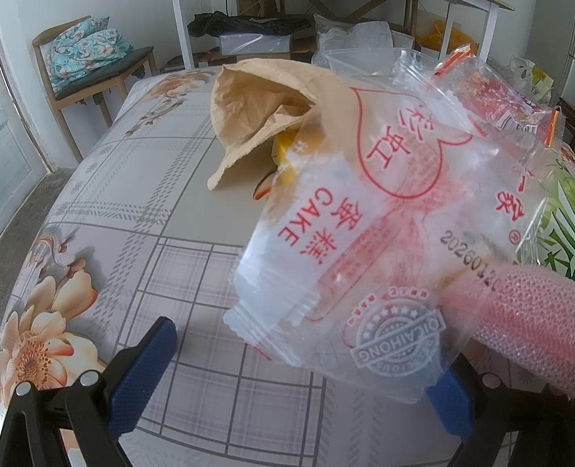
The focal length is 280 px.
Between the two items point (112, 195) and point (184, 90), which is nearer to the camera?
point (112, 195)

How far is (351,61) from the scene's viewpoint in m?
1.104

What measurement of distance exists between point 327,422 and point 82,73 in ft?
4.453

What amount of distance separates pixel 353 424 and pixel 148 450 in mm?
89

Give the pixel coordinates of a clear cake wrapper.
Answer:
(357, 237)

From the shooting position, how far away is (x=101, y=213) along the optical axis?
162 millimetres

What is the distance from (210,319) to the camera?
0.392 feet

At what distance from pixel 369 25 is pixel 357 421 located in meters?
1.556

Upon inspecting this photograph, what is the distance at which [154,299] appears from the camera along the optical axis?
0.406 ft

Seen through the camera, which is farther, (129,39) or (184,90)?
(129,39)

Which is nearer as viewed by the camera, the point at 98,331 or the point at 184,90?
the point at 98,331

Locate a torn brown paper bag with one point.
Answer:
(268, 107)

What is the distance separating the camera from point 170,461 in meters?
0.078

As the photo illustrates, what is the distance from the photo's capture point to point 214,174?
0.167 m

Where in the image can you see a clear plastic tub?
(357,58)

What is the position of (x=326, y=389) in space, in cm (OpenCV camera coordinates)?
(1.7, 6.5, 10.2)

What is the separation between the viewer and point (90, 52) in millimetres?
740

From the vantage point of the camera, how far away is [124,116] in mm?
262

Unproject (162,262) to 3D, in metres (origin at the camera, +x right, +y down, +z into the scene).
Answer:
(-0.067, 0.015, 0.137)

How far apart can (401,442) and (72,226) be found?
9.31 inches
